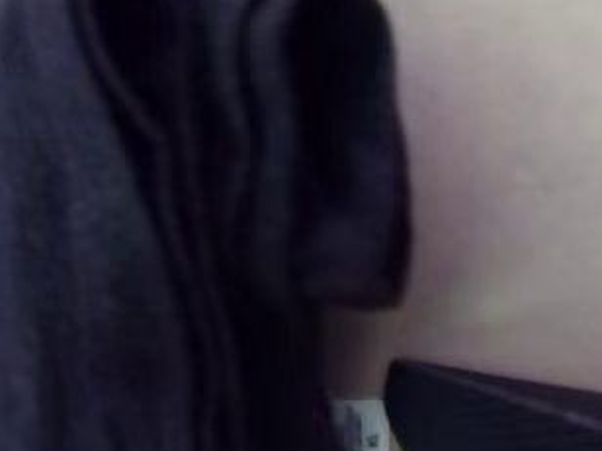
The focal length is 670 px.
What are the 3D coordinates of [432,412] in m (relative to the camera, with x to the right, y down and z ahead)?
(0.020, 0.027, 0.095)

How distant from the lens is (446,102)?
0.118 m

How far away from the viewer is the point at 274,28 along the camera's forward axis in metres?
0.096

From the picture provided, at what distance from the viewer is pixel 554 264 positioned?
106 mm

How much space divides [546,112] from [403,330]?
0.046 m

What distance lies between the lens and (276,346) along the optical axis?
10.8cm

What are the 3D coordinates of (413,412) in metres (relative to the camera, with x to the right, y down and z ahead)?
(0.018, 0.030, 0.103)

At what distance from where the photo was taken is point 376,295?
10.0 centimetres

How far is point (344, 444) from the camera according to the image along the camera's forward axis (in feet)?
0.379

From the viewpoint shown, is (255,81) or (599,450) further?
(255,81)

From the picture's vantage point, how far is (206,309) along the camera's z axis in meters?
0.101

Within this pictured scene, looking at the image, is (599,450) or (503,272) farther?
(503,272)

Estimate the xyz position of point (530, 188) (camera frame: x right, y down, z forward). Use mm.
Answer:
(39, -6, 109)

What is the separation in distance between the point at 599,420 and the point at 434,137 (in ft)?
0.219

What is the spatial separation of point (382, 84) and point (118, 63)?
0.134 ft

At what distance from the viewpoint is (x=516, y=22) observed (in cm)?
11.1

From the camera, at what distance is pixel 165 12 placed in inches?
4.00

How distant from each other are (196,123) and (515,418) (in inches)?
2.47

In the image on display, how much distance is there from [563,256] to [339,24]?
5.2 cm

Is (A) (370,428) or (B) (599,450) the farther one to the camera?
(A) (370,428)

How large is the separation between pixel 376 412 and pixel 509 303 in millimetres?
30
